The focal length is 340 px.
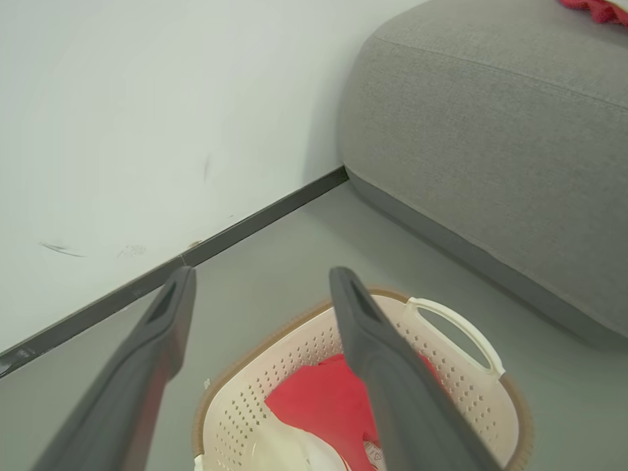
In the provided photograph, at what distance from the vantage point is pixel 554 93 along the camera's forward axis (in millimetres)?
364

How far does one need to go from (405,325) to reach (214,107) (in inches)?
15.20

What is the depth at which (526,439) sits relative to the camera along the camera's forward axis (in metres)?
0.302

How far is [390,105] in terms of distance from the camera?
1.635ft

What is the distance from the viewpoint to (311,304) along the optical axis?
0.550 meters

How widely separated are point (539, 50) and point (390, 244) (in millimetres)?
352

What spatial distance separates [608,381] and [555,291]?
17.5cm

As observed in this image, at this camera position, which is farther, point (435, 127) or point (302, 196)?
point (302, 196)

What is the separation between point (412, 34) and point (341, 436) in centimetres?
50.3

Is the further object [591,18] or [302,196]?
[302,196]

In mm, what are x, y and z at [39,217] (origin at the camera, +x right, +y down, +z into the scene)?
(-358, -23, 393)

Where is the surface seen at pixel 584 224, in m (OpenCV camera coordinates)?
(0.278, -0.012, 0.377)

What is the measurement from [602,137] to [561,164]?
41 millimetres

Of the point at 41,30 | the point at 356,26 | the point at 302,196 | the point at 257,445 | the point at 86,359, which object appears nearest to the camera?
the point at 41,30

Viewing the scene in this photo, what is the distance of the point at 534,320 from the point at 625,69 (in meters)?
0.351

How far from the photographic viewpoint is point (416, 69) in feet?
1.498

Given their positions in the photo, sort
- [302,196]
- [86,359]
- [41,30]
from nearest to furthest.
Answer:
[41,30]
[86,359]
[302,196]

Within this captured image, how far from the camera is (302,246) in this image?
63.5cm

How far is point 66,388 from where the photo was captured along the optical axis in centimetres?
44.0

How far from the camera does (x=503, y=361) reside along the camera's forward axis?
50.2 cm

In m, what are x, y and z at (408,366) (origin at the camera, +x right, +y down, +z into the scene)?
(0.021, 0.029, 0.078)

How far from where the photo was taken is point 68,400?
428 mm

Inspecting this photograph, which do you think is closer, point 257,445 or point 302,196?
point 257,445
